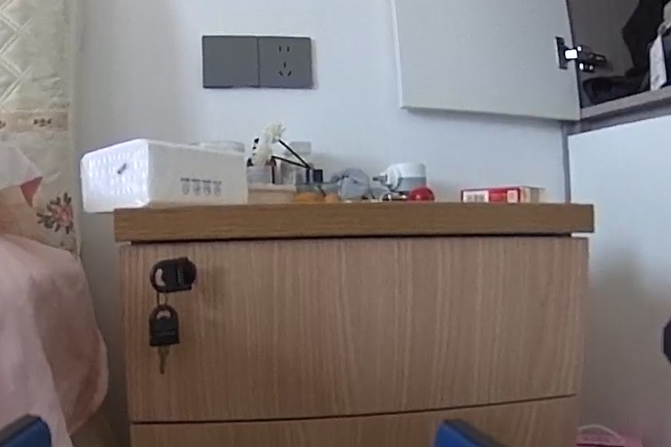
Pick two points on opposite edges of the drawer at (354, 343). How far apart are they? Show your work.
Physical size ≈ 14.2 cm
Edges: (352, 239), (357, 414)
Size in the image = sqrt((357 - 352)^2 + (414 - 239)^2) = 175 px
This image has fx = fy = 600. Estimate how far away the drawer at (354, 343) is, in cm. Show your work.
Distance = focal length * physical size / size in the image = 600 * 14.2 / 175 = 48.7 cm
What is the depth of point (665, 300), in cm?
73.0
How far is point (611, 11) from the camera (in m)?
0.925
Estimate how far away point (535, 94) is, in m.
0.930
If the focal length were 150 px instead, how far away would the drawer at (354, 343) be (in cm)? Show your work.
Distance = focal length * physical size / size in the image = 150 * 14.2 / 175 = 12.2 cm
